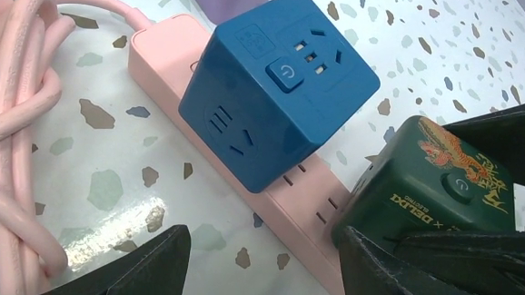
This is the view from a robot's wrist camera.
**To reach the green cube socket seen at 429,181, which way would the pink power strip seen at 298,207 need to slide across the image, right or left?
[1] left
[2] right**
[2] right

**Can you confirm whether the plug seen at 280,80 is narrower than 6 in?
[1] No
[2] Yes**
[2] Yes

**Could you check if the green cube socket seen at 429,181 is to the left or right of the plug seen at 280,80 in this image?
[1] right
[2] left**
[1] right

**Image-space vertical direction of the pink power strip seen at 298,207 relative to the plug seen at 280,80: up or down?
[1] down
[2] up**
[1] down

